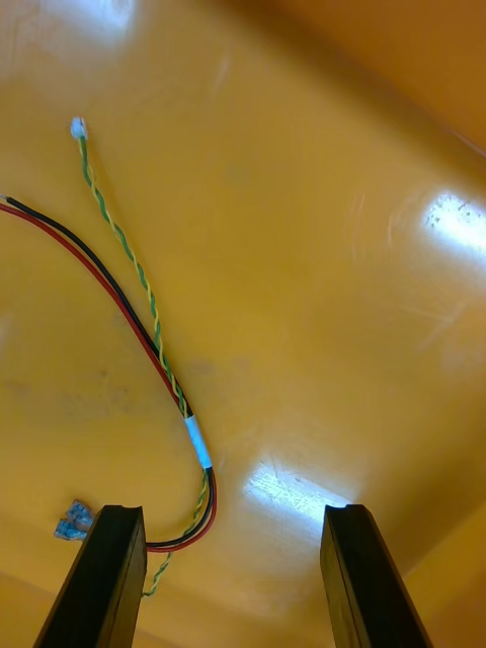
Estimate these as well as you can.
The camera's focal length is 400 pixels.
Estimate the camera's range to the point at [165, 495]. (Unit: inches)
7.0
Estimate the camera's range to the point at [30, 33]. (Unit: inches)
4.6
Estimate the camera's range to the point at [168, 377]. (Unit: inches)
6.1
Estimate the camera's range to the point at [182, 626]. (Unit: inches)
8.2
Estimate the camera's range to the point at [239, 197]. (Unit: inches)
5.2
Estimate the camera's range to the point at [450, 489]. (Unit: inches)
6.8
